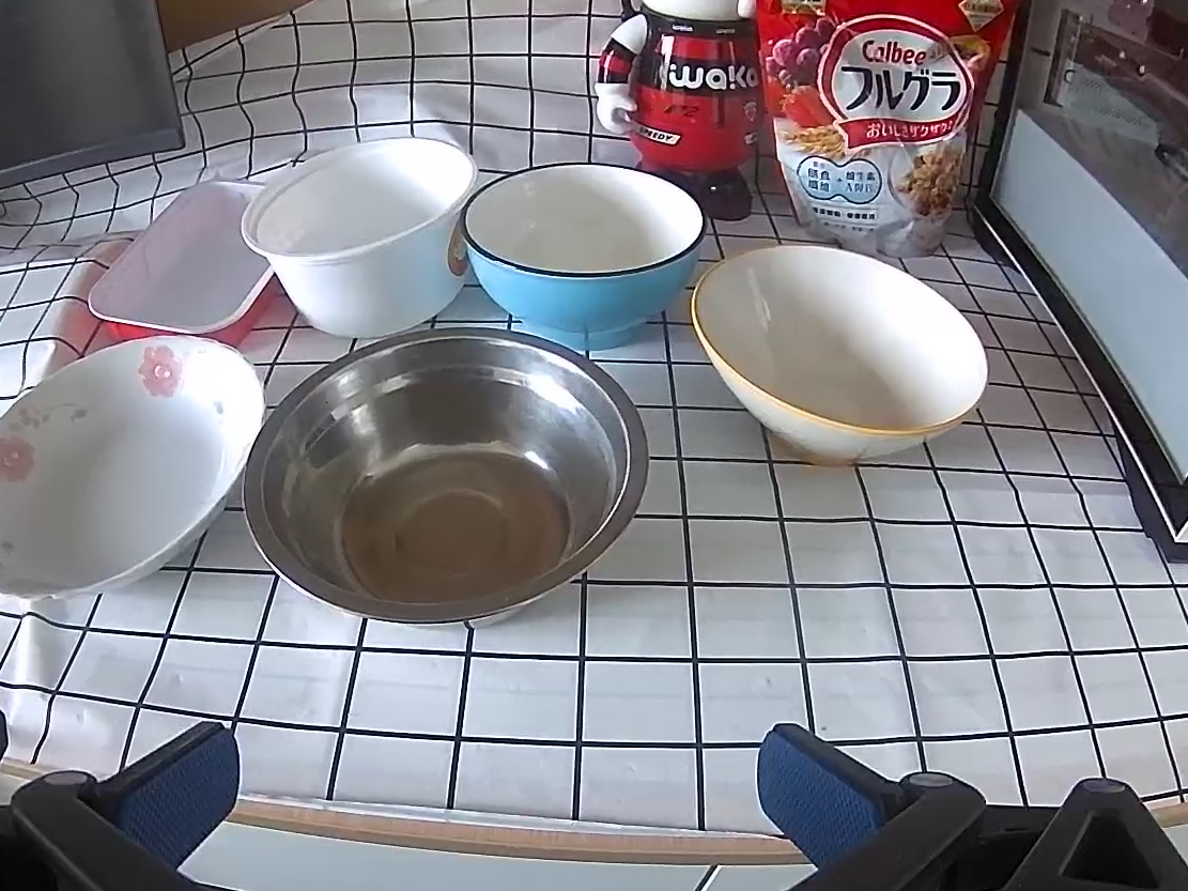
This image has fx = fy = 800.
From where the picture was taken, the tall white bowl at (338, 216) is about 509 mm away.
Side to side, the width of the steel bowl at (440, 477) is about 171 mm.
The steel bowl at (440, 477) lies at roughly 398 mm from the camera.
